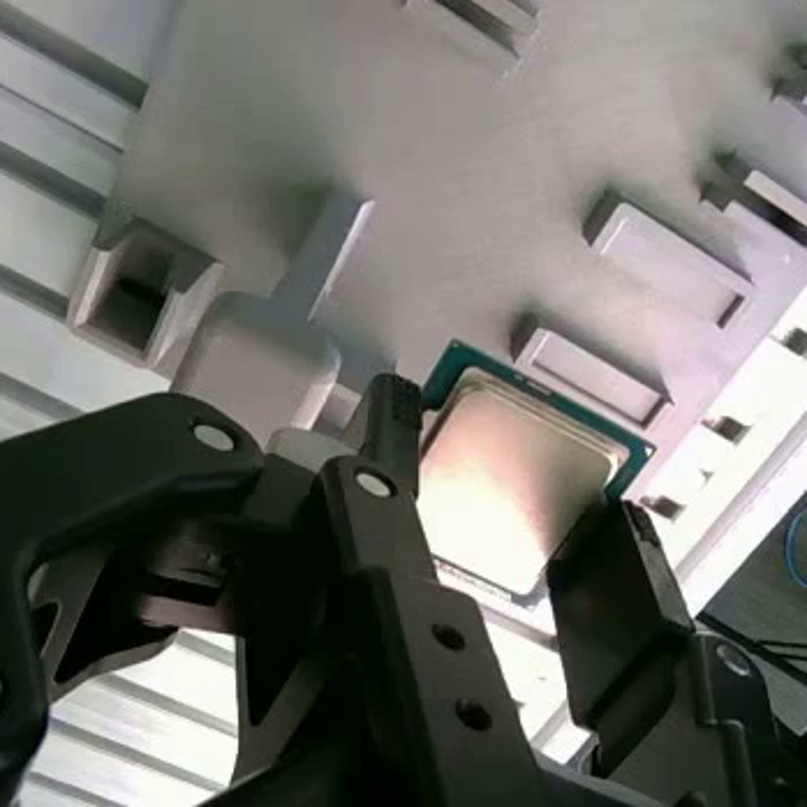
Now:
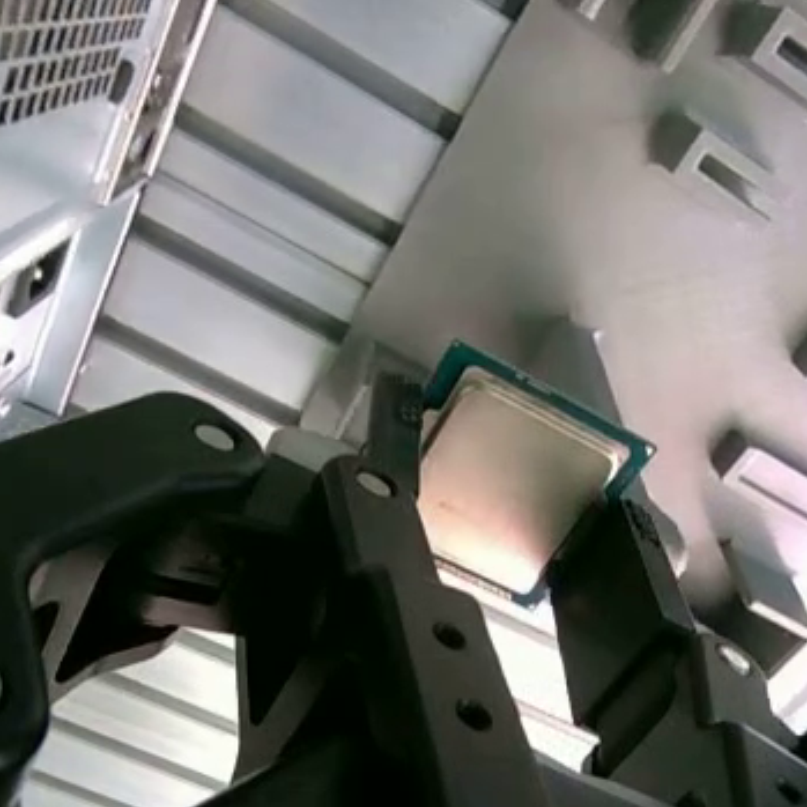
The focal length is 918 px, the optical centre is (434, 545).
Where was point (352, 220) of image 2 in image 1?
[93, 76]
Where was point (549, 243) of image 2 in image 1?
[306, 101]
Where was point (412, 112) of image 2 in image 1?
out of view
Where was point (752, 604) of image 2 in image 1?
hidden
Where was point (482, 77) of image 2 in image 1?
out of view
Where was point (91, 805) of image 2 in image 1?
out of view
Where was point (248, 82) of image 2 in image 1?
out of view
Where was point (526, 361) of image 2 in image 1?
[297, 237]
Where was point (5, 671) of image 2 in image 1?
on the gripper
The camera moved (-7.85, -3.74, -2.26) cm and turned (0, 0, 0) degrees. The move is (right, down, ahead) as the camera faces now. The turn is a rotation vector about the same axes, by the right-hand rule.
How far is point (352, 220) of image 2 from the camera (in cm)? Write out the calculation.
Same point in image 1: (93, 76)
Lens distortion: small
Without the rotation = (93, 76) rotated by (0, 0, 0) degrees = (93, 76)
Shift in x = 93 − 352 = -259 px
Pixels from centre = 93 − 434 = -341 px
Depth = (focal length × move right − pixels from centre × move ahead) ÷ shift = (918 × (-7.85) − (-341) × (-2.26)) ÷ (-259) = (-7206.3 − 770.66) ÷ (-259) = -7976.96 ÷ (-259) = 30.8 cm
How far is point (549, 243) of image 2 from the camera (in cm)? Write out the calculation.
Same point in image 1: (306, 101)
Lens distortion: small
Without the rotation = (306, 101) rotated by (0, 0, 0) degrees = (306, 101)
Shift in x = 306 − 549 = -243 px
Pixels from centre = 306 − 434 = -128 px
Depth = (focal length × move right − pixels from centre × move ahead) ÷ shift = (918 × (-7.85) − (-128) × (-2.26)) ÷ (-243) = (-7206.3 − 289.28) ÷ (-243) = -7495.58 ÷ (-243) = 30.8 cm
